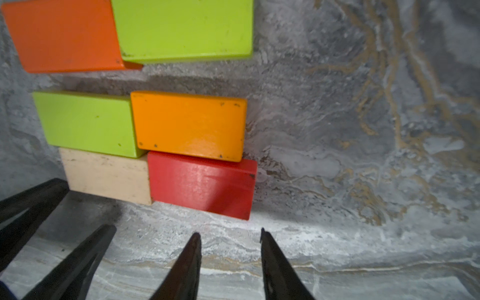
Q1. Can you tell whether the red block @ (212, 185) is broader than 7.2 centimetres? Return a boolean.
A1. false

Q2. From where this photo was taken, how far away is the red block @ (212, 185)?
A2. approximately 8.9 centimetres

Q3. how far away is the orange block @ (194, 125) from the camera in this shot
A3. approximately 8.1 centimetres

